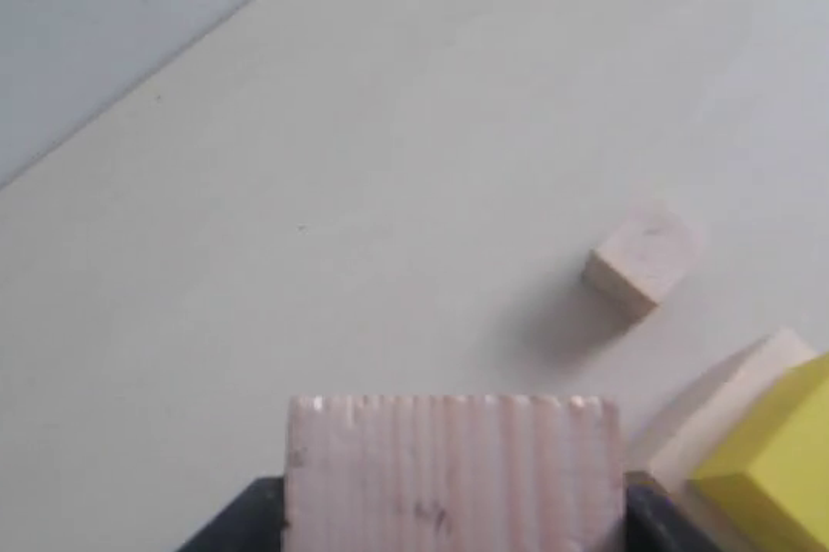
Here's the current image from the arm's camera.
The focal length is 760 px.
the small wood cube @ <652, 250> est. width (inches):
1.9
